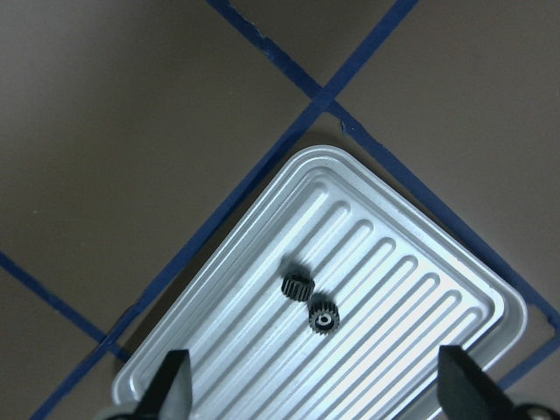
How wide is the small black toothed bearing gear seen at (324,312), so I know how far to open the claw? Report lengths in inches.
About 0.8 in.
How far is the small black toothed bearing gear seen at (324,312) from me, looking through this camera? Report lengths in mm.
About 279 mm.
